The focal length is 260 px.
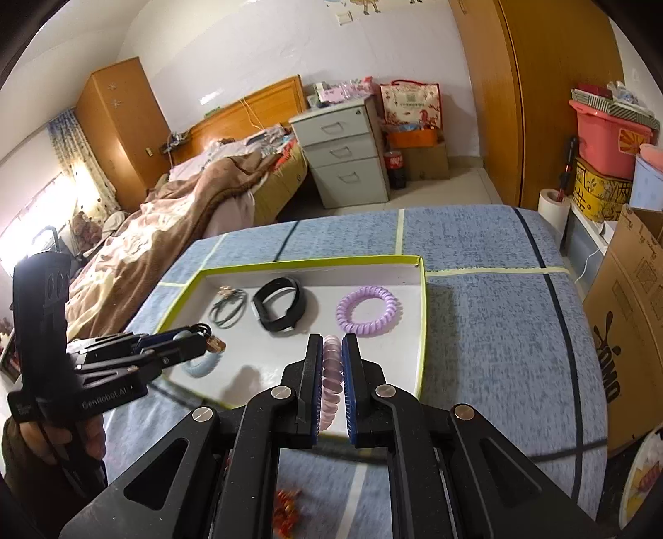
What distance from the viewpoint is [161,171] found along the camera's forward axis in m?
1.819

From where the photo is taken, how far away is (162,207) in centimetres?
122.8

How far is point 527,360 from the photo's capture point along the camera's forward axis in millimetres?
139

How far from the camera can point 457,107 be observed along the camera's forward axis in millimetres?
1164

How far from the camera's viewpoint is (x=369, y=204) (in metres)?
1.381

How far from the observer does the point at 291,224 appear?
38.1 centimetres

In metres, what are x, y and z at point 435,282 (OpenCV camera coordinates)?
(0.098, 0.004, 0.223)

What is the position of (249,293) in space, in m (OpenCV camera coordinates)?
(-0.096, 0.018, 0.292)

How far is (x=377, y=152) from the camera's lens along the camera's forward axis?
115.5cm

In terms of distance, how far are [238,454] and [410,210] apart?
322 millimetres

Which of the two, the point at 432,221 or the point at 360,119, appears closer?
the point at 432,221

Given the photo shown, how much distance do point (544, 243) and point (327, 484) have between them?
301 millimetres

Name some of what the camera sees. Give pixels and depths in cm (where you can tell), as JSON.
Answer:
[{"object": "bed", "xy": [166, 216], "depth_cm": 99.6}, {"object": "pink spiral hair tie", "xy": [332, 373]}, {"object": "blue-grey cloth", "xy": [497, 290], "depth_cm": 19.0}]

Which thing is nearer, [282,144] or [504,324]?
[504,324]

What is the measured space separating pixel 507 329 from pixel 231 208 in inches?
34.43

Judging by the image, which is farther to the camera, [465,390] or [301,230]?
[301,230]

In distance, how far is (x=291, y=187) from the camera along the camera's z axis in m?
1.198

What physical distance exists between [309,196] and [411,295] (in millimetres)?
1507
